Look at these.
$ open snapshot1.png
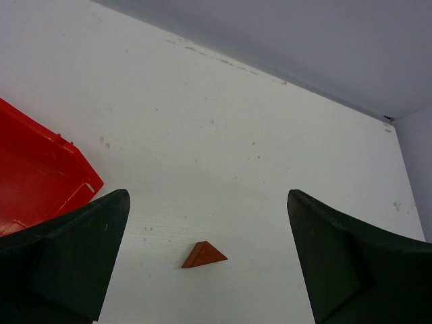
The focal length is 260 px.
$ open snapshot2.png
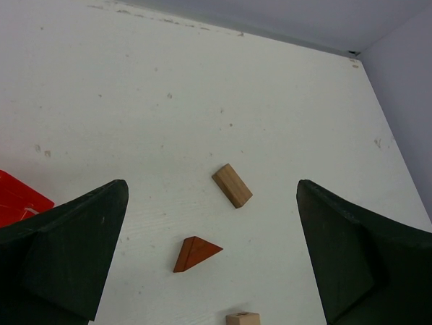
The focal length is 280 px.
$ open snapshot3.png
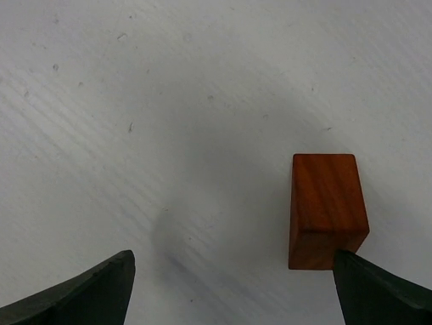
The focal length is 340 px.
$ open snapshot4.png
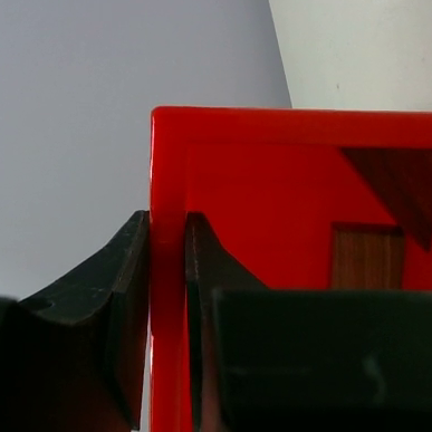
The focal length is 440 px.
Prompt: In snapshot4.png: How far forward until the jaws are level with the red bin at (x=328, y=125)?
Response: Along the gripper's pointing direction, the red bin at (x=328, y=125) lies ahead of the fingertips by 0.2 in.

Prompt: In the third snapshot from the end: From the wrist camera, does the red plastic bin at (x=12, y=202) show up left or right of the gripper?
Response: In the photo, the red plastic bin at (x=12, y=202) is found to the left of the gripper.

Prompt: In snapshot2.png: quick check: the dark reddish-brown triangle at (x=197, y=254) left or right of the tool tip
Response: To reach the dark reddish-brown triangle at (x=197, y=254), the hand has to go left.

